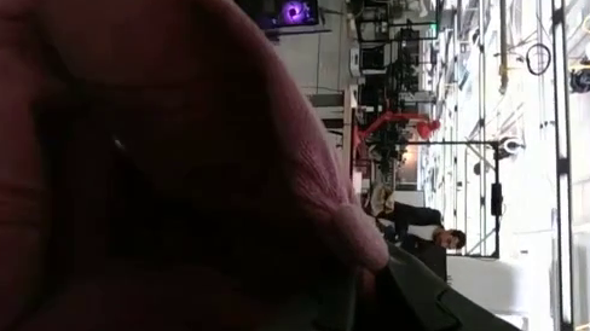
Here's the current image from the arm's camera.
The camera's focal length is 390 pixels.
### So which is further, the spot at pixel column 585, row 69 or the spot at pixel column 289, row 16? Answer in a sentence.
The spot at pixel column 585, row 69 is further.

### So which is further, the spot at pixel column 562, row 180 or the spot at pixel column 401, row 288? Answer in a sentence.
The spot at pixel column 562, row 180 is further.

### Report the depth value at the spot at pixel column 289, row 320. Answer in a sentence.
I'd estimate 6.0 centimeters.

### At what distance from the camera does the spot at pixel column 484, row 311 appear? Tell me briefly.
6.1 centimeters from the camera.

